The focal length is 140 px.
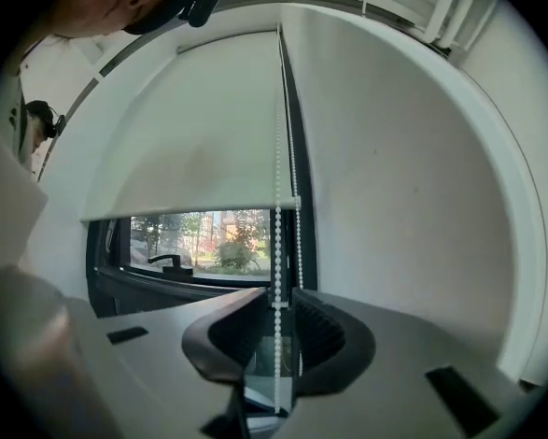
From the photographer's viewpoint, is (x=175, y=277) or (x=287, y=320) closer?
(x=287, y=320)

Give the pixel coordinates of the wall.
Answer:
[410,190]

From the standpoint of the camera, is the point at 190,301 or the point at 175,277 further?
the point at 175,277

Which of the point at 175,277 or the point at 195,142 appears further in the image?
the point at 175,277

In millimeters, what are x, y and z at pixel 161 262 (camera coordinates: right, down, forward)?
(-369, 139, 382)

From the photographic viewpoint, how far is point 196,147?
0.26 m

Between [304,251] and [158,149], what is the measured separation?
40.2 cm

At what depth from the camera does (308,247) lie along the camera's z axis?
226 mm

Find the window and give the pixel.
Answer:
[200, 247]

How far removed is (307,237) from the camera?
0.23m

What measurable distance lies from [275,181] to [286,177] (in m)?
0.02

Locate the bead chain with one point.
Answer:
(277, 161)

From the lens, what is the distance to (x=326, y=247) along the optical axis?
0.629ft

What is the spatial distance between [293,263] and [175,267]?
372mm

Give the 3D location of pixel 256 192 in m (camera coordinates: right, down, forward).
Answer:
(-0.030, -0.045, 0.235)

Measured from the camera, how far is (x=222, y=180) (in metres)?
0.24

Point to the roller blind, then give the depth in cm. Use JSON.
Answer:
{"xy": [196, 123], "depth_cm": 28.0}

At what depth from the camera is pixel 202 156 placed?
256 millimetres

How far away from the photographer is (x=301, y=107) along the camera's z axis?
0.29 metres

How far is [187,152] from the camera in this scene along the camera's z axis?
0.26 metres

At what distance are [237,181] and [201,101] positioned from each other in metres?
0.30
